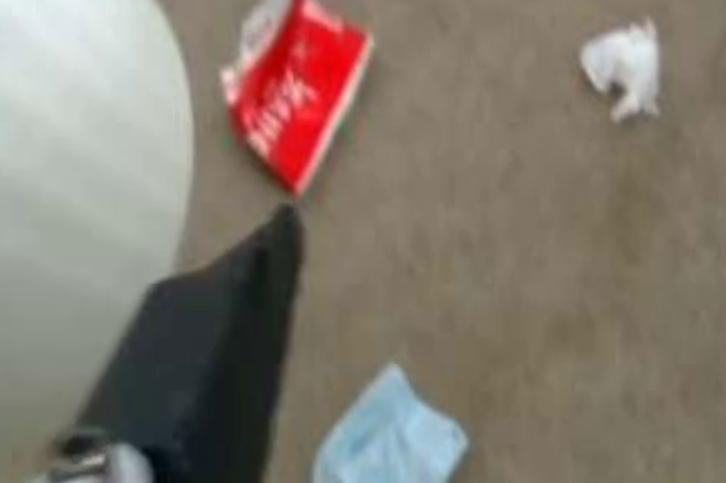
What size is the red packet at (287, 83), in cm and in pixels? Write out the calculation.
Actual span ~ 14.2 cm
Opposite edges: (252, 153), (326, 8)
Span in pixels = sqrt((326 - 252)**2 + (153 - 8)**2) = 163 px
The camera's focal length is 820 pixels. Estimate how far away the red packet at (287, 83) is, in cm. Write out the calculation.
Depth = focal length * actual span / span in pixels = 820 * 14.2 / 163 = 71.4 cm
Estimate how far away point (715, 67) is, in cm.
84.0
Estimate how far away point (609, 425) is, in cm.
61.2
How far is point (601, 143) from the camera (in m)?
0.764
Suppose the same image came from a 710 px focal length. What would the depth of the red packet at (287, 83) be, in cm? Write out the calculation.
Depth = focal length * actual span / span in pixels = 710 * 14.2 / 163 = 61.9 cm
